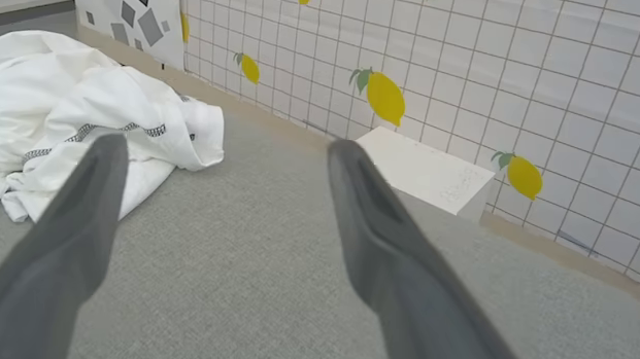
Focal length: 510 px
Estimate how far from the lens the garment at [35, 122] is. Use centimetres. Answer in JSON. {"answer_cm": 38.8}
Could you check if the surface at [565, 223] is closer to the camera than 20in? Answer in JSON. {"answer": false}
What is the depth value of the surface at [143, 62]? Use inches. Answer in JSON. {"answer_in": 54.2}
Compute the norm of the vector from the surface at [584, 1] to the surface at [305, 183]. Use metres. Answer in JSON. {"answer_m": 0.531}
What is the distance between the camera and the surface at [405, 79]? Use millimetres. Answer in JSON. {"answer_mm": 934}
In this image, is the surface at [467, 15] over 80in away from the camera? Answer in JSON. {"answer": false}
